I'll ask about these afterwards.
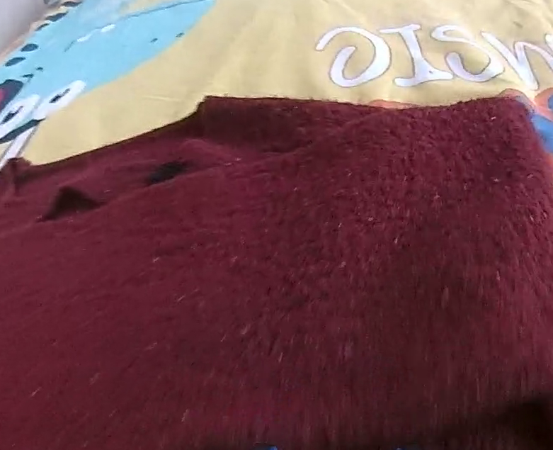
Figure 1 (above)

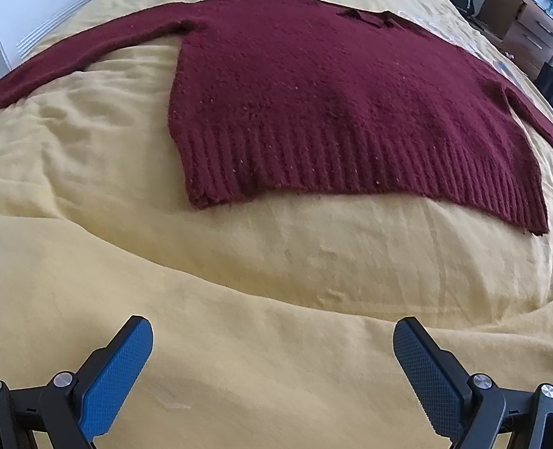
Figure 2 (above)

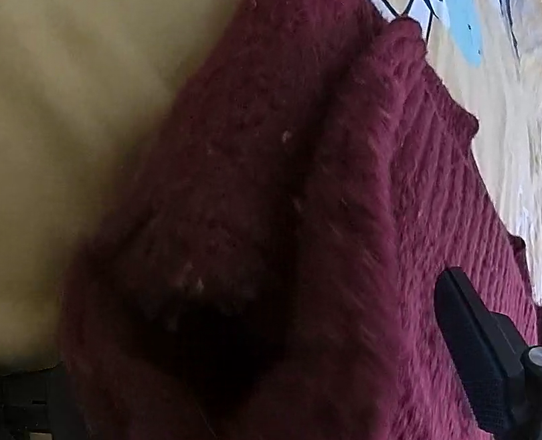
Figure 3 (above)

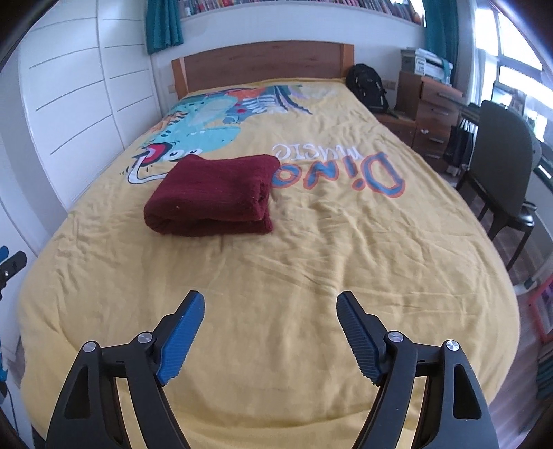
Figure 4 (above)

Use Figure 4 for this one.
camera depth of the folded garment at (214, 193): 349 millimetres.
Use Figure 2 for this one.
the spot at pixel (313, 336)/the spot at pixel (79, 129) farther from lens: The spot at pixel (79, 129).
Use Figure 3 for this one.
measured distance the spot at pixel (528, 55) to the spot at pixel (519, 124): 501 millimetres.
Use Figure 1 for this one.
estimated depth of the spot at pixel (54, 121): 379 millimetres.
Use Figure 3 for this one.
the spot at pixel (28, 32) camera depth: 98 millimetres.
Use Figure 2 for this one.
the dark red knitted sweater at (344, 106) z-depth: 260 millimetres.
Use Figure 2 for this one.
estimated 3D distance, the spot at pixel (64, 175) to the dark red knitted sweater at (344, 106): 279 millimetres.
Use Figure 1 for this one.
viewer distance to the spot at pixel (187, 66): 370 millimetres.
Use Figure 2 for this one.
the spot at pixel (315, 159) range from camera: 234 millimetres.
